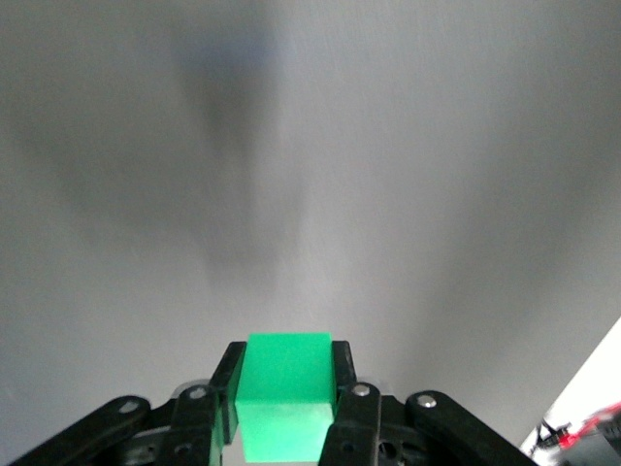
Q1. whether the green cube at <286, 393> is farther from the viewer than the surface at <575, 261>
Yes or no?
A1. No.

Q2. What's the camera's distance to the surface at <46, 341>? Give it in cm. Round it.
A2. Approximately 27 cm.

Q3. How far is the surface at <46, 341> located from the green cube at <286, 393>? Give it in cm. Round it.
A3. Roughly 24 cm in a straight line.

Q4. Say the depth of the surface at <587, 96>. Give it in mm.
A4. Its depth is about 219 mm.

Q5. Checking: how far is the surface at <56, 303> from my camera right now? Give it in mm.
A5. Around 257 mm.

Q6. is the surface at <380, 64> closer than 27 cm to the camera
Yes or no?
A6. Yes.

